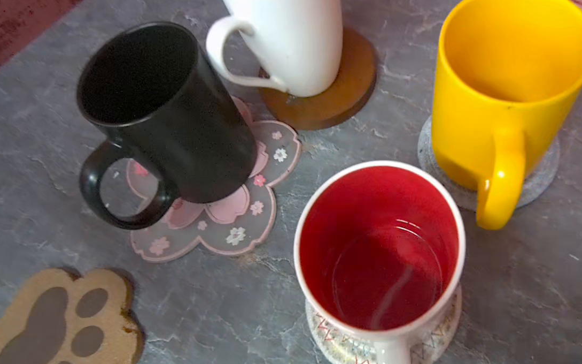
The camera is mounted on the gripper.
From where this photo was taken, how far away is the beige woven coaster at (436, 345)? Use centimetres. 20.8 centimetres
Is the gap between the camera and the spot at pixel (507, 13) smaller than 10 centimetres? No
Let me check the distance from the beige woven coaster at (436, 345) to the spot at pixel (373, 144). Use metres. 0.158 metres
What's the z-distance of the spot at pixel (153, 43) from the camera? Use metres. 0.287 metres
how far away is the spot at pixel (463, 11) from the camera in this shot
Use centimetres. 20.0 centimetres
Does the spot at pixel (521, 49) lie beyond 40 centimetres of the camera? No
